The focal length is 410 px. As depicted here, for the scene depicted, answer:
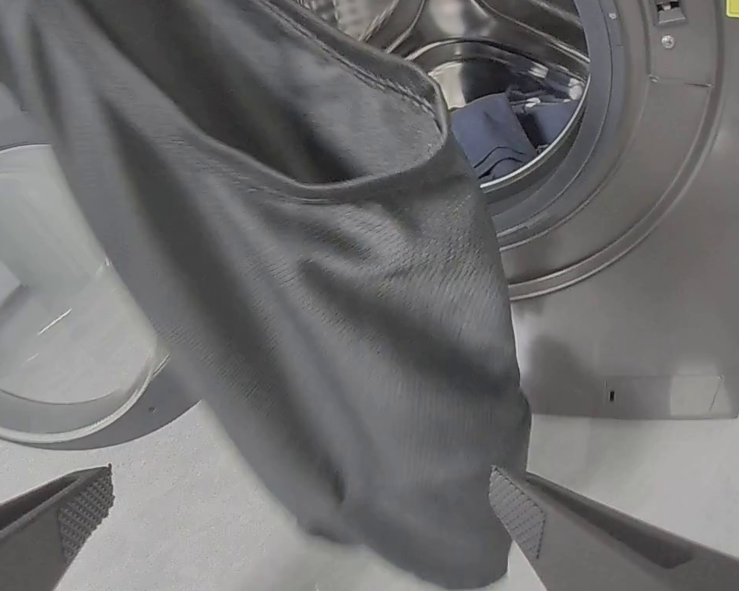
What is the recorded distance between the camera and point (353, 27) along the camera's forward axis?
20.79 inches

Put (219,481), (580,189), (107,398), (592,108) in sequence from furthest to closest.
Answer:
(219,481) → (107,398) → (580,189) → (592,108)

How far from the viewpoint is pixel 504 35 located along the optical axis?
0.46m

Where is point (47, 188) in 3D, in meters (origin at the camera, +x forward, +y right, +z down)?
(0.291, -0.294, -0.098)

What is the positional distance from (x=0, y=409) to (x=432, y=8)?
71.6 centimetres

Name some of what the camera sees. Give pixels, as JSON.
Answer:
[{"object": "hem", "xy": [416, 513]}]

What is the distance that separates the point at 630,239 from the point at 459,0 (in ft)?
1.18

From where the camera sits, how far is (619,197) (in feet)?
0.94

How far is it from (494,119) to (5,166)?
516mm

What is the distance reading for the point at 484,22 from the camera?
1.484 feet

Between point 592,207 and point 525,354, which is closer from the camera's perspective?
point 592,207

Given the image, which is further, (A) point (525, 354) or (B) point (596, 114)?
(A) point (525, 354)

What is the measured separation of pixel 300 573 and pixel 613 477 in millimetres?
419

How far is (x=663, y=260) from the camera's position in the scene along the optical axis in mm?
304

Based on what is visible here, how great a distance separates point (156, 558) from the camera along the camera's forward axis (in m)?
0.57

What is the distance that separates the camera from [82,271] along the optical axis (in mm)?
340

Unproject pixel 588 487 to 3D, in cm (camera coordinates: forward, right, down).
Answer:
(44.9, 27.1, 23.0)

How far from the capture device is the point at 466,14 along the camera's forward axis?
0.45 metres
